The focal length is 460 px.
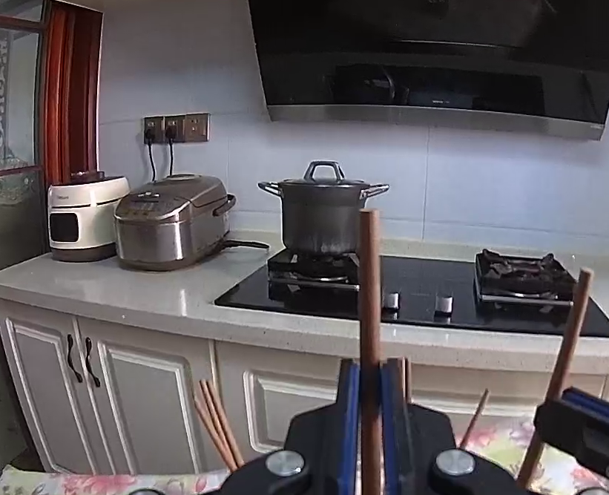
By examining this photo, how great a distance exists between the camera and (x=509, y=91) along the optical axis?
0.99 meters

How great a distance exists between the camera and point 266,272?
1.09 m

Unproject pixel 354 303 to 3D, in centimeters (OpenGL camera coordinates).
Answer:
(10.0, -11.1, -90.9)

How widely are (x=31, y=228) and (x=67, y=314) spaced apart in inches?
26.86

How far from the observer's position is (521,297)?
0.88 m

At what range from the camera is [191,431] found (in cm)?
95.8

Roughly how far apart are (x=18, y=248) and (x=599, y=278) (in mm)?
1832

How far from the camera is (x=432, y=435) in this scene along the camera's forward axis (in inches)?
3.39

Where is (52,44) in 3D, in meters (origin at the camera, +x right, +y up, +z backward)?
(-0.927, 0.717, -1.347)

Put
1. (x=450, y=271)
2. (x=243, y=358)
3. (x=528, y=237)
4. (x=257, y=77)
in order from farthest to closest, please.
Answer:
(x=257, y=77) > (x=528, y=237) > (x=450, y=271) > (x=243, y=358)

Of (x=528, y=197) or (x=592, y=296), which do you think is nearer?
(x=592, y=296)

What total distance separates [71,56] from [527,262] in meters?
1.64

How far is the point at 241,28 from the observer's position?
1.30 m

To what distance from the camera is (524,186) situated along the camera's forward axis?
1162 mm

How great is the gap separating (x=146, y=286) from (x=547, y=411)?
1.00 m

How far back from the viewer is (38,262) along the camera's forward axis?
122.6 centimetres

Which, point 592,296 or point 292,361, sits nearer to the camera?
point 292,361
